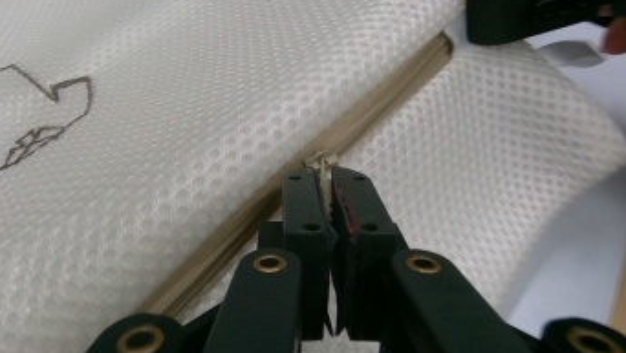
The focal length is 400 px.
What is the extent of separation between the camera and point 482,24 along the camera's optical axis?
0.14m

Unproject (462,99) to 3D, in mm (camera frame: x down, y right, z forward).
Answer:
(-29, 56, 153)

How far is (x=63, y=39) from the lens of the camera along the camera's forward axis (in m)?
0.21

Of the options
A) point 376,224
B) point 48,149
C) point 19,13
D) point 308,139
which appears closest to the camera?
point 376,224

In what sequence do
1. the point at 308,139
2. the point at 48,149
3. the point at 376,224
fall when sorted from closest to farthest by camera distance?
the point at 376,224
the point at 308,139
the point at 48,149

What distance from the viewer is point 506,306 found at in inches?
6.27

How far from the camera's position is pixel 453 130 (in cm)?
14.8

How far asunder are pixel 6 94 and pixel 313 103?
164mm

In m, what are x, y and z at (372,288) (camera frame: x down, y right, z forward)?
(0.021, 0.011, 0.077)

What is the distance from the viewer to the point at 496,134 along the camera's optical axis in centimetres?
16.1

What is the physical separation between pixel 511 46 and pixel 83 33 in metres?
0.21

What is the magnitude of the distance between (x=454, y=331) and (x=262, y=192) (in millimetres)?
60

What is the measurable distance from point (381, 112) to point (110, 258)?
9.1 centimetres

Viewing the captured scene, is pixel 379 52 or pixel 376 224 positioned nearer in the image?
pixel 376 224

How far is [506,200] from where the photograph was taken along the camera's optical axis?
158 mm

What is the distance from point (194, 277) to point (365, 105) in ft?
0.23

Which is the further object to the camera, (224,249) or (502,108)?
(502,108)

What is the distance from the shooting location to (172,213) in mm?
91

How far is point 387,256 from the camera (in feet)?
0.25

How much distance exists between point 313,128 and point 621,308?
159mm

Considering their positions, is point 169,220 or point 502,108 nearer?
point 169,220

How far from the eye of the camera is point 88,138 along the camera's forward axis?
0.16 m

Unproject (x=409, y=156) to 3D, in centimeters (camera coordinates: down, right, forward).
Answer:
(-0.7, 3.2, 13.5)
